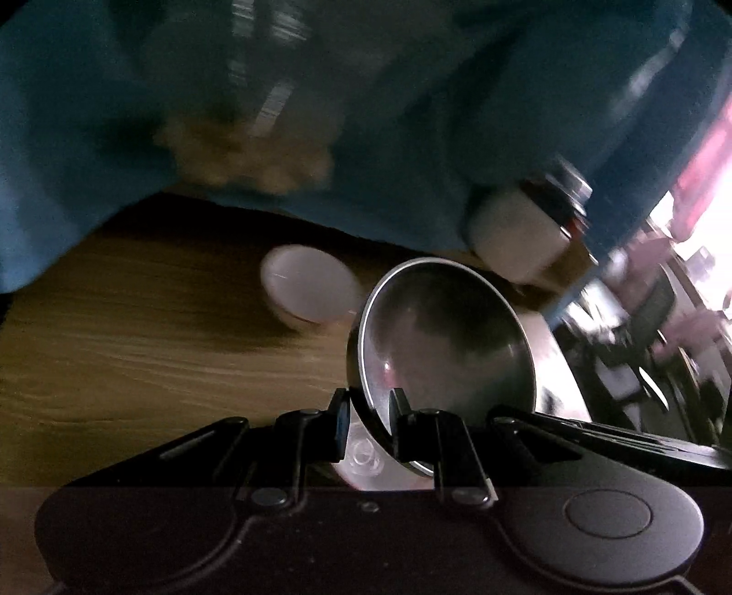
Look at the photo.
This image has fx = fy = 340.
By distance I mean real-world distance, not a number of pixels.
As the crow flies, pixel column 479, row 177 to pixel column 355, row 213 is 13.6 cm.
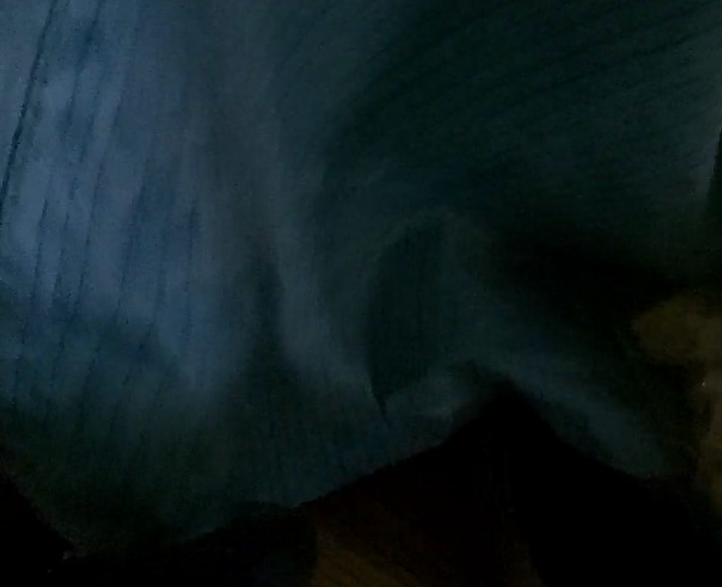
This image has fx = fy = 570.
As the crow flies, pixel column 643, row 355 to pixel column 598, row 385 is 1.9 cm.
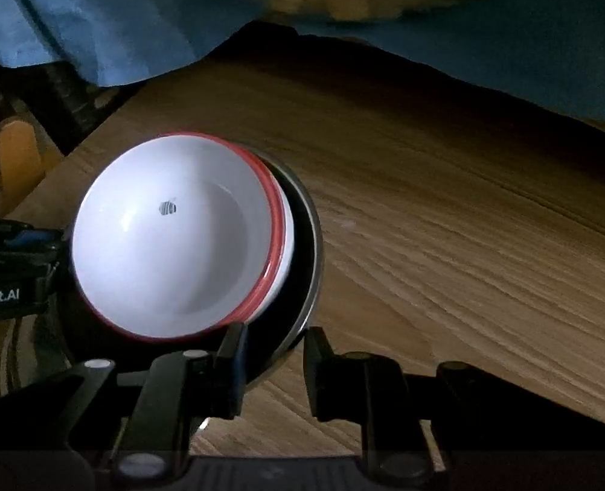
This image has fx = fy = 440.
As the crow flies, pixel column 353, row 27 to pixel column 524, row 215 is 17.0 cm.
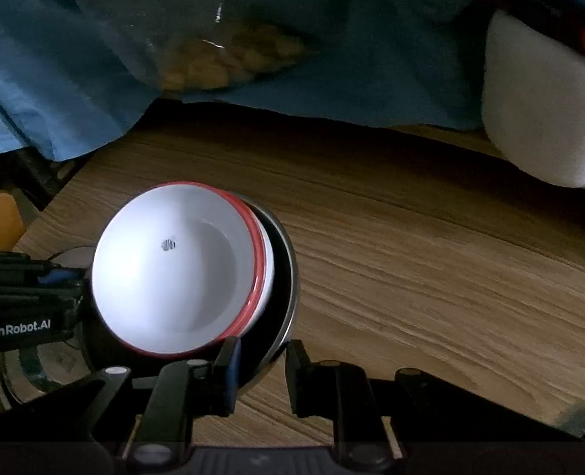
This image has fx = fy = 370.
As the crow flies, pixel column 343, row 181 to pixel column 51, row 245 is 32.2 cm.
